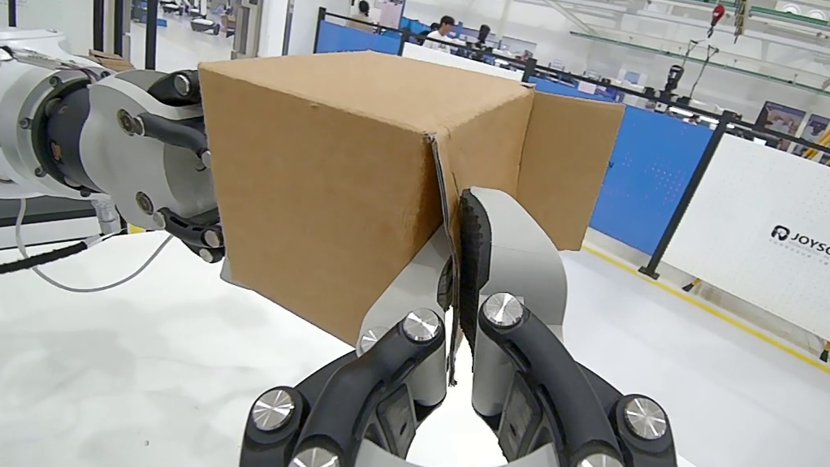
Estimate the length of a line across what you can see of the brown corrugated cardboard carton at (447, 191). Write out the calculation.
True size ≈ 17.3 cm
Edge pixels: (219, 206), (600, 181)
Apparent size = √((600 - 219)² + (206 - 181)²) = 382 px
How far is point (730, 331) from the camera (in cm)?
216.4
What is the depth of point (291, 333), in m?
0.425
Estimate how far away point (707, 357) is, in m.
1.861
